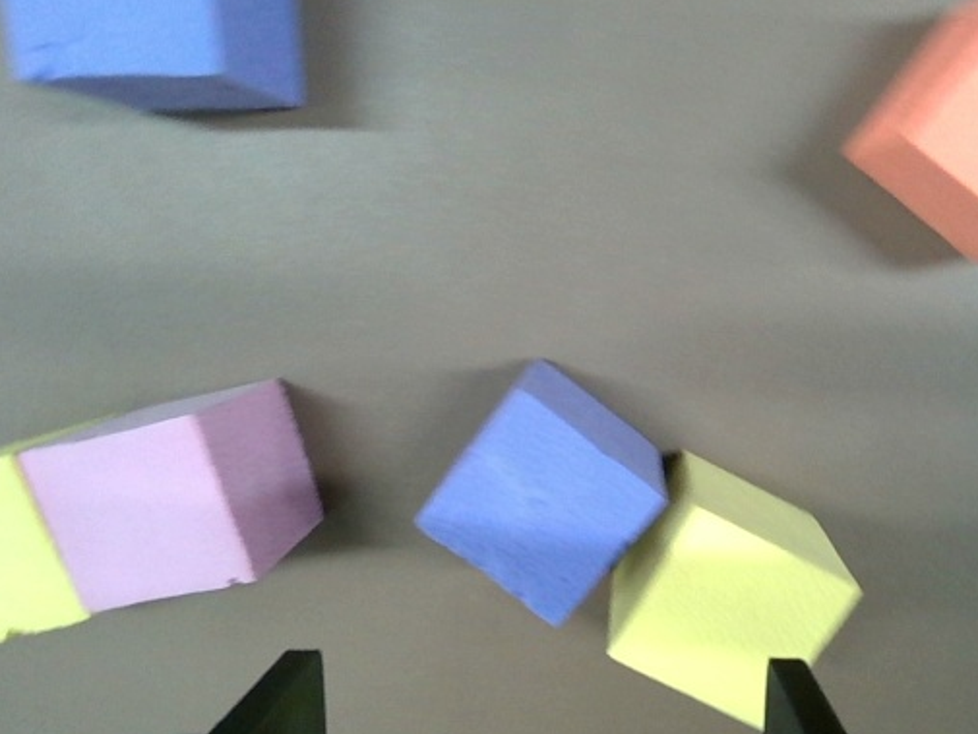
<question>Which way should I push the yellow block at [733, 587] to get it farther from the pink block at [171, 496]: left or right, from the camera's view?</question>
<answer>right</answer>
<question>Nudging the yellow block at [733, 587] so it sits nearer the image's vertical centre line means moving it which way, left or right?</question>
<answer>left</answer>
<question>Is the purple block at [543, 490]'s center x pixel coordinate less than the pink block at [171, 496]'s?</question>
<answer>no</answer>
